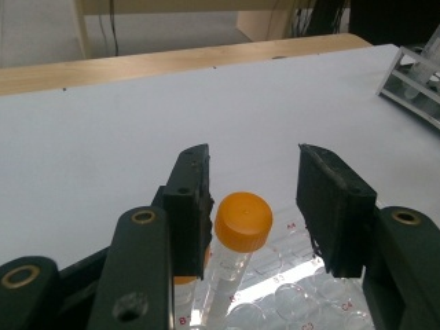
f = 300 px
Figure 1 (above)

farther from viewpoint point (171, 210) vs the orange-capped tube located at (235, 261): orange-capped tube located at (235, 261)
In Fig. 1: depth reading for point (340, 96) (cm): 41.9
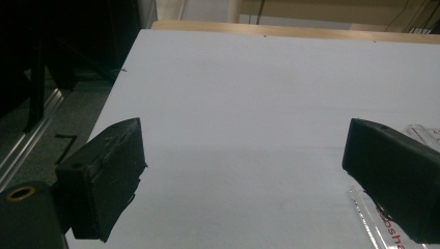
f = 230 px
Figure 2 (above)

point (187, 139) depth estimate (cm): 20.1
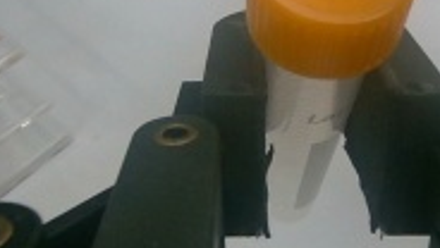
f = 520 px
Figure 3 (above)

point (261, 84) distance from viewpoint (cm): 7.9
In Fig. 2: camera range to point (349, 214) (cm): 16.3
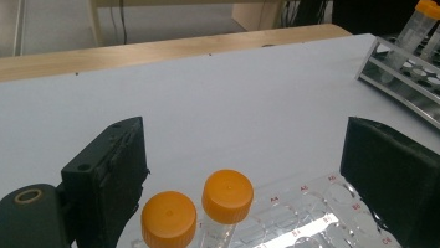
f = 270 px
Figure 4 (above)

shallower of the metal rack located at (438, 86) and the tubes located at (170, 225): tubes
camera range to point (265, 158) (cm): 29.2
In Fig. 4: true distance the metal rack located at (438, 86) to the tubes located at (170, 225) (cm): 41.4
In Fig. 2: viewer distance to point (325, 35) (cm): 45.4
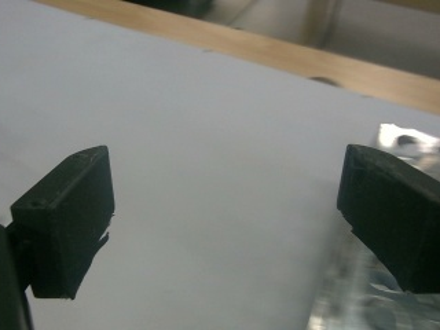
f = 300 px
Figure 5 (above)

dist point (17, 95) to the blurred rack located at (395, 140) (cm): 37.6
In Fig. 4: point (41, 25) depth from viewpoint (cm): 186.7
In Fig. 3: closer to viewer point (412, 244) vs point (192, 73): point (412, 244)
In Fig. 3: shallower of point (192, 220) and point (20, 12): point (192, 220)
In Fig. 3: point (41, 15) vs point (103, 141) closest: point (103, 141)
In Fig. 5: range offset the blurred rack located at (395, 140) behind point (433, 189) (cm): 13.2
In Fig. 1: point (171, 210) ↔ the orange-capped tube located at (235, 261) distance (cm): 5.2
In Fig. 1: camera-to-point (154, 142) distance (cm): 30.9
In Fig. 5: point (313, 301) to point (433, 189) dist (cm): 16.2
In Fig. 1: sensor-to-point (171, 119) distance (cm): 34.0
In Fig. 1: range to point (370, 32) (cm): 132.0
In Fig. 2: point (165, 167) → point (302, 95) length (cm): 17.8
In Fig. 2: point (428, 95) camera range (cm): 28.5
